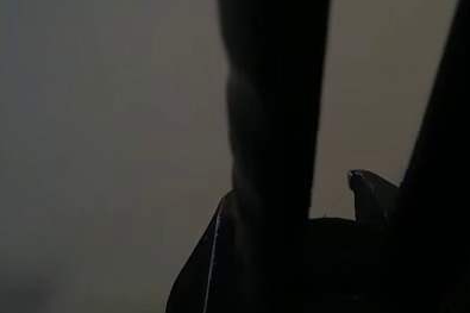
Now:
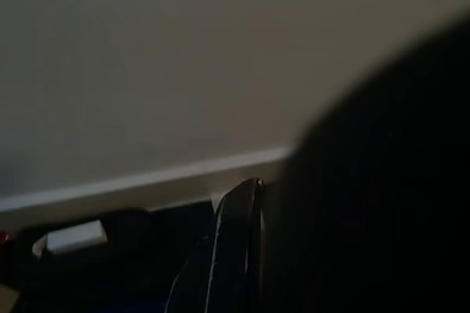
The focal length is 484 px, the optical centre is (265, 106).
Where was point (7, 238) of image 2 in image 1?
out of view
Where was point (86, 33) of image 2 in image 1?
[18, 251]
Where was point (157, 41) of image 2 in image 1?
[91, 235]
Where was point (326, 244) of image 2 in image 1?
on the gripper
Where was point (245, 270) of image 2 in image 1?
on the gripper
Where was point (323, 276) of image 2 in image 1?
on the gripper
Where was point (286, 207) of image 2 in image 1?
on the gripper
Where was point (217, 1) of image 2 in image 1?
[136, 185]
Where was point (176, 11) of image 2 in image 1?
[100, 205]
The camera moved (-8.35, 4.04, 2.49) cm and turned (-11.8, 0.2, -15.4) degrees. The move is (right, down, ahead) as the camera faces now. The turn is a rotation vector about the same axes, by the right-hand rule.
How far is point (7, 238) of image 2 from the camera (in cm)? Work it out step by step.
Same point in image 1: out of view, so can't triangulate
Depth ≈ 61.9 cm
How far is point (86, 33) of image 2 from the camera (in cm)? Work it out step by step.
Same point in image 1: (18, 251)
Lens distortion: small
Corrected for the turn = (18, 251) rotated by (11.8, -0.2, 15.4) degrees = (6, 80)
Parallax in x = 6 - 86 = -80 px
Pixels from centre = 6 - 265 = -259 px
Depth = (focal length * move right - pixels from centre * move ahead) / parallax = (484 * (-8.35) - (-259) * 2.49) / (-80) = (-4041.4 - (-644.91)) / (-80) = -3396.49 / (-80) = 42.5 cm
